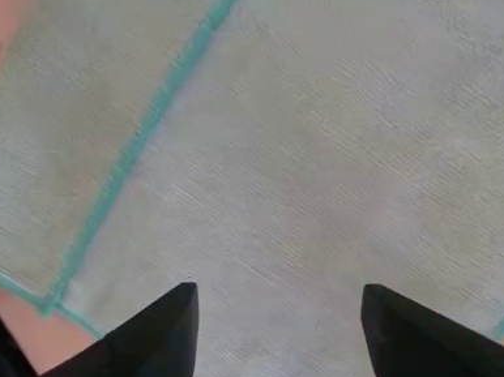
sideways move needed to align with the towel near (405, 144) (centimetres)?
right: 5.9 centimetres
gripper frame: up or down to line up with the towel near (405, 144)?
up
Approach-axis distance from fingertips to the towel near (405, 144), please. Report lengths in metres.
0.094 metres
